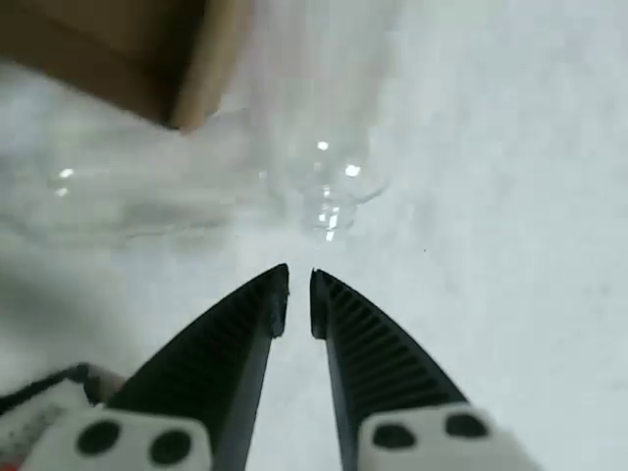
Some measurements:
Ranking the point at (41, 352) and the point at (595, 158) by distance from the camera, which comes out farther? Tell me briefly.
The point at (41, 352) is the farther one.
Which lies at the greater depth: the point at (558, 418) or the loose bottle at (324, 167)? Tell me briefly.
I'd go with the point at (558, 418).
Which is closer to where the photo was taken from, the point at (288, 45) or the point at (183, 443)? Tell me briefly.
The point at (183, 443) is closer.
Is the point at (544, 316) nearer the camera than the point at (222, 324), or is it the reverse? Tell me briefly.
The point at (222, 324), I think.
What is the distance between the point at (558, 418) and the point at (222, 324), measured point to point? Round it. Tell me briefly.
About 21cm, straight-line.
